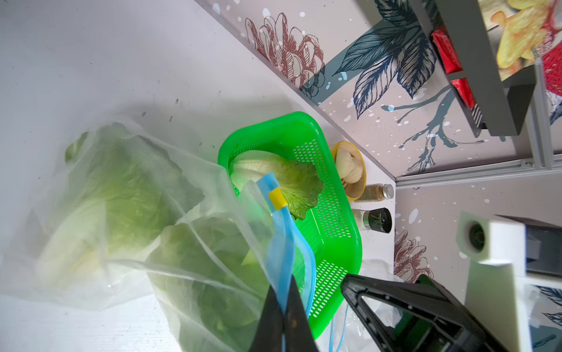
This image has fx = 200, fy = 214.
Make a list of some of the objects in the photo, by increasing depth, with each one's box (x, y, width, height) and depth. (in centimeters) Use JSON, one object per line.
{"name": "grey shelf", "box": [409, 0, 128, 137], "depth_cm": 33.0}
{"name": "green lettuce", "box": [230, 150, 94, 70], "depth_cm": 37.4}
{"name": "glass spice jar", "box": [352, 208, 40, 25], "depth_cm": 50.7}
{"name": "garlic bulb", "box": [335, 148, 19, 31], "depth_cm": 51.9}
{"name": "green plastic basket", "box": [218, 112, 144, 227], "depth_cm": 52.0}
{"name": "garlic bulb", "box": [343, 157, 20, 27], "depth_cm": 57.9}
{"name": "glass spice jar", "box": [354, 184, 40, 18], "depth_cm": 59.7}
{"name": "yellow bowl", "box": [331, 141, 35, 60], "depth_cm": 60.1}

